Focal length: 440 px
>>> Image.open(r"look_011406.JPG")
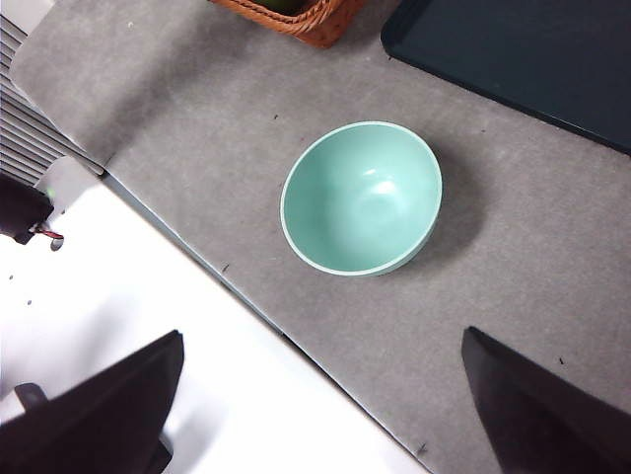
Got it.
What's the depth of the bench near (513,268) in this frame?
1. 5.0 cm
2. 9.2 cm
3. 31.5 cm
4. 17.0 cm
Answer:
3
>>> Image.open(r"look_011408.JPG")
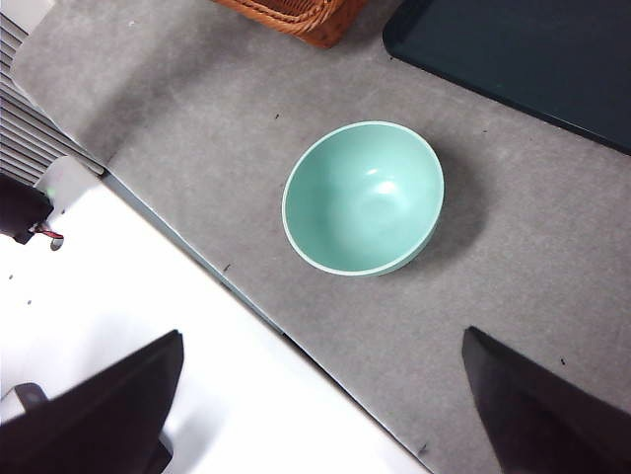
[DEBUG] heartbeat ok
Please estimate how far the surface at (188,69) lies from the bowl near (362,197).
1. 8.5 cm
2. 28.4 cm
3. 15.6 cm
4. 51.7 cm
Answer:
2
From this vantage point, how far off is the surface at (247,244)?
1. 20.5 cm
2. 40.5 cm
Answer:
2
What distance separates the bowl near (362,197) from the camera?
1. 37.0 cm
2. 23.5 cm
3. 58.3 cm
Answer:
1
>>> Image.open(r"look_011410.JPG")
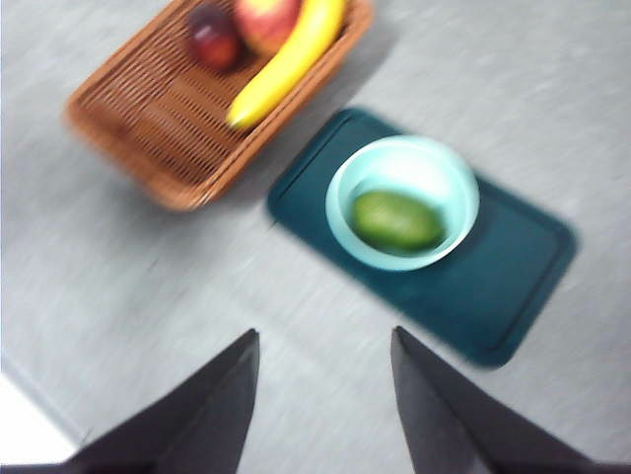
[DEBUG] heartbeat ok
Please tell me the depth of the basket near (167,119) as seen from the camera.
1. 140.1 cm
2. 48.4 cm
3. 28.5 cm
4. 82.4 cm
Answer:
2
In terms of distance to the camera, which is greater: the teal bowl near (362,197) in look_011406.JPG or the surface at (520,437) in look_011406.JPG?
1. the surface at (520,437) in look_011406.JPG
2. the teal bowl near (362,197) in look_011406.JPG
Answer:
2
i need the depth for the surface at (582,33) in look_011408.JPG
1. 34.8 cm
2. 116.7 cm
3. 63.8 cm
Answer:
1
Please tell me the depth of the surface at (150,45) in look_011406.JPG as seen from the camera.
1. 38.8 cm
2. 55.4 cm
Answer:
2
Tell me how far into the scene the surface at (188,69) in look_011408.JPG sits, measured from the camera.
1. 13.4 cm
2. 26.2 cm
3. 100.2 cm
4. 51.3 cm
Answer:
4
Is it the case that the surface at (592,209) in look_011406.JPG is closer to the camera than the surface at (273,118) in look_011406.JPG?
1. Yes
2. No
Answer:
1
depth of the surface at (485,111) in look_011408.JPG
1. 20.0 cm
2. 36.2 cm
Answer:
2
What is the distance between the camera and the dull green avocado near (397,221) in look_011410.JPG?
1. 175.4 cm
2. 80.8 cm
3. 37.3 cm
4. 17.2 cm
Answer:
3
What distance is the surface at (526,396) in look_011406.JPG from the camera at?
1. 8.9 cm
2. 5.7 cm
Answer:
1
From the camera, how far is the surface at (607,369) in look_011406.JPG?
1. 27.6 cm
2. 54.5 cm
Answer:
1
